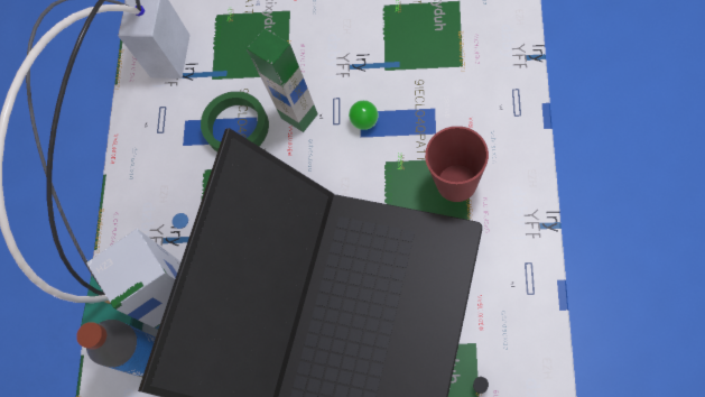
| point (418, 273) camera depth | 1.00 metres |
| direct distance point (72, 328)–the box at pixel (283, 79) | 1.31 metres |
| point (294, 126) depth estimate | 1.11 metres |
| how much farther point (72, 328) is than the box at pixel (283, 79) | 1.01 metres |
| the ball at pixel (363, 114) ↔ point (476, 338) distance | 0.36 metres |
| distance from point (294, 126) to point (290, 200) | 0.16 metres |
